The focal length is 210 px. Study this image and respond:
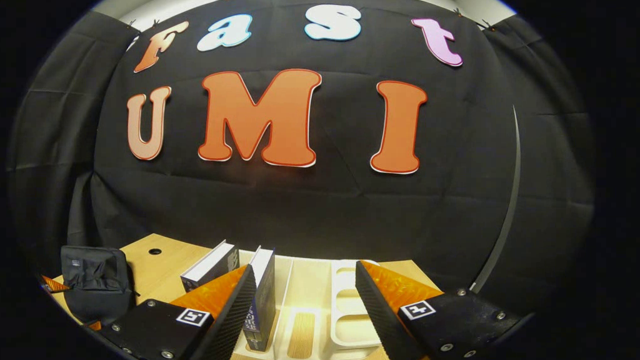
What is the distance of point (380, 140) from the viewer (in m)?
0.49

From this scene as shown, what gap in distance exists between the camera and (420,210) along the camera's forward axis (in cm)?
54.0

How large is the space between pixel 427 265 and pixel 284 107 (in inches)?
29.48

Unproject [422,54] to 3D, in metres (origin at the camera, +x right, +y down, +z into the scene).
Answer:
(0.334, -0.434, 0.440)

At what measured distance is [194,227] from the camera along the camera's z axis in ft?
1.91

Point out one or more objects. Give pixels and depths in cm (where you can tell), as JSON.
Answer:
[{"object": "schoolbag", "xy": [94, 282]}, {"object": "black cloth wall", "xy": [296, 209], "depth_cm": 53.7}]

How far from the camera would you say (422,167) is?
0.51 m

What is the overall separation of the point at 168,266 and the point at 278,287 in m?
0.41

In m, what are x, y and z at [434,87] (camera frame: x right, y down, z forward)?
(0.345, -0.303, 0.460)

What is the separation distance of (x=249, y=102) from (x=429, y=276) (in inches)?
35.59

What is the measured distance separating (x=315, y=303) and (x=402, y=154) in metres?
0.45

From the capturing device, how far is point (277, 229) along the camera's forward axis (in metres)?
0.56

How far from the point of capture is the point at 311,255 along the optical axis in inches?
23.06

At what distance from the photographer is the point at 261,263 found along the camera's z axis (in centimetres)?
26.7

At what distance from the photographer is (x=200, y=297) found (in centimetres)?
8.2

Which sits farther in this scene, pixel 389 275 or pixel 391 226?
pixel 391 226

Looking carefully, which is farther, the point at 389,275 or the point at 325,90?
the point at 325,90
